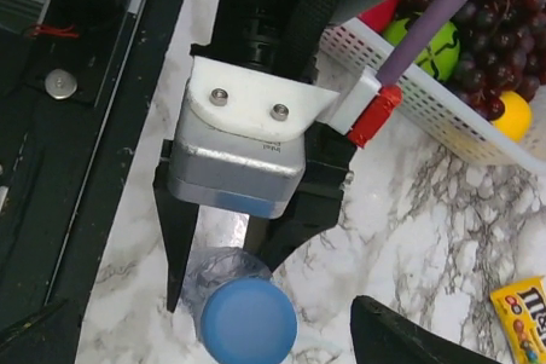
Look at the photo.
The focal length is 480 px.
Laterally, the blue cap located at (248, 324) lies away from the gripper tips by 1 cm to the right.
